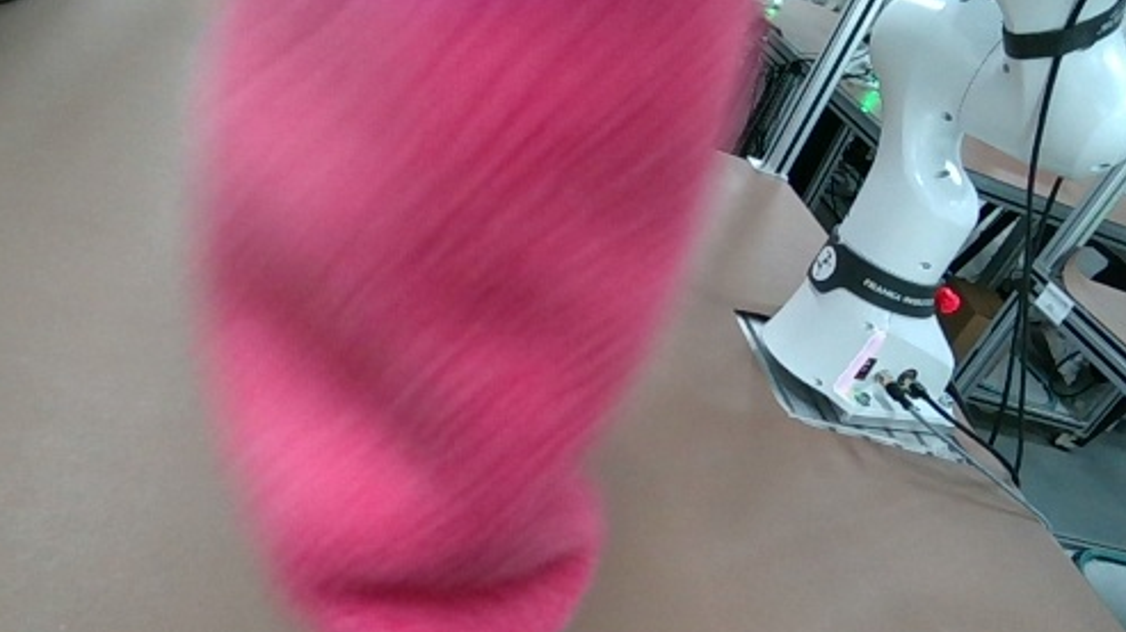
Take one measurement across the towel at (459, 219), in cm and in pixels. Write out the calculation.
True size ≈ 6.6 cm
Edges: (203, 144), (672, 281)
Apparent size = √((672 - 203)² + (281 - 144)²) = 489 px
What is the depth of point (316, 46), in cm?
10.9
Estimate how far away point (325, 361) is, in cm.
12.3
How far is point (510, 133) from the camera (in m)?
0.107
